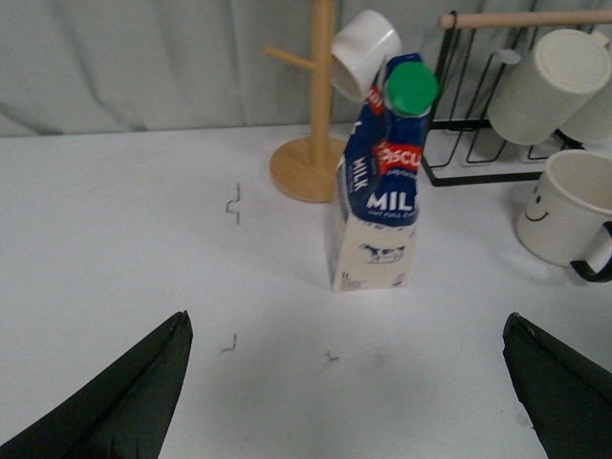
> Setting something down next to the cup but not between the wooden mug tree and the cup, which side of the cup should it go, left or right?
Right
> If you extend the line from the wooden mug tree through the cup beyond the cup, does it keep heading left or right horizontally?
Right
